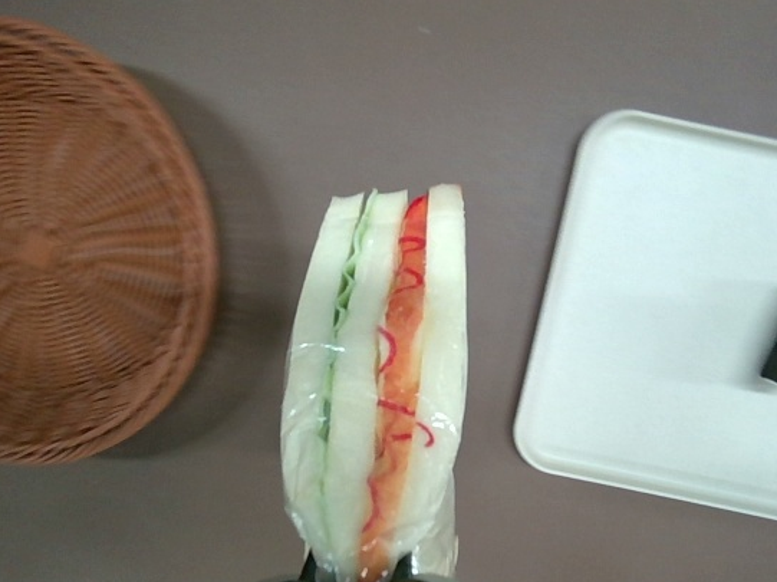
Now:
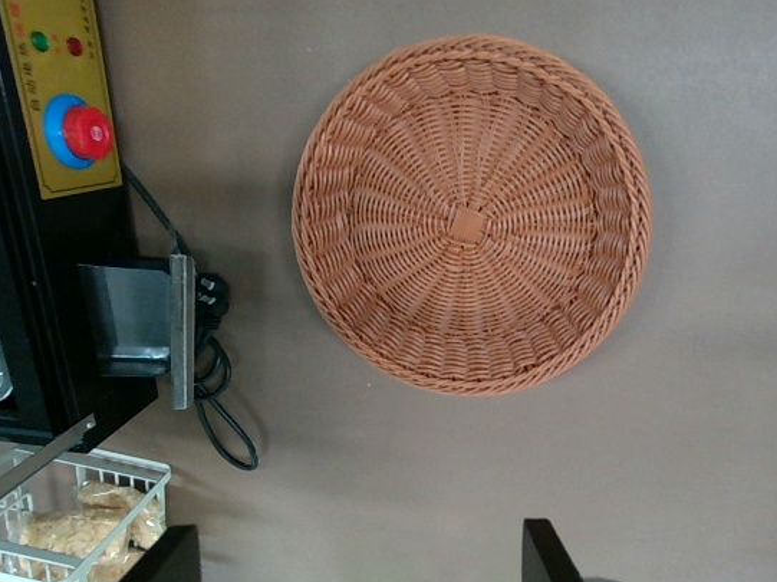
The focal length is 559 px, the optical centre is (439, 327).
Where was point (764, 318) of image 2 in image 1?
hidden
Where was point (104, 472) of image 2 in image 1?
out of view
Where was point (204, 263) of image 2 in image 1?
out of view
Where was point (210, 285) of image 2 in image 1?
out of view
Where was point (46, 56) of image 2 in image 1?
out of view
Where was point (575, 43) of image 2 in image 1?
[164, 59]
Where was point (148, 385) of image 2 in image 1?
out of view
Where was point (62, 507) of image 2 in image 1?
out of view
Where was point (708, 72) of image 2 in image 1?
[308, 105]
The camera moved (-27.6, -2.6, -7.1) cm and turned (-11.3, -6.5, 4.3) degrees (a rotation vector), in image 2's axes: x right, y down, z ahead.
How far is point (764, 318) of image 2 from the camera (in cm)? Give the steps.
Match in image 1: hidden, so can't triangulate
Estimated depth ≈ 49.9 cm
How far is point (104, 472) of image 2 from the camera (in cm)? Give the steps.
Match in image 1: out of view, so can't triangulate
Estimated depth ≈ 64.4 cm
